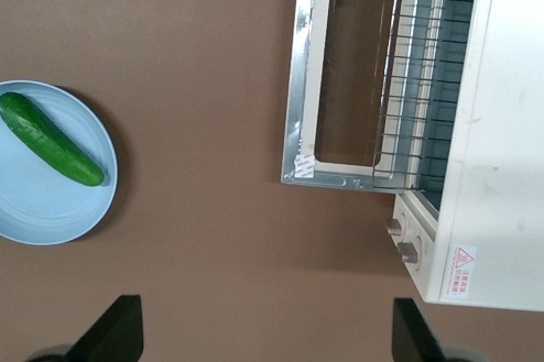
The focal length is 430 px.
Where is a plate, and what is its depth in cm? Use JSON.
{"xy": [7, 187], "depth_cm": 58.6}
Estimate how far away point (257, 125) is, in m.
0.585
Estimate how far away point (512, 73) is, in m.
0.366
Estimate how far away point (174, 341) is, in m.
0.651
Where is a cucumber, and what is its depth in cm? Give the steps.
Pixel: (22, 116)
Edges: (1, 95), (93, 185)
Span in the image = sqrt((93 - 1)^2 + (185 - 95)^2) = 129 px
Actual span: about 16.1 cm
Depth = focal length * actual span / span in the image = 430 * 16.1 / 129 = 53.7 cm
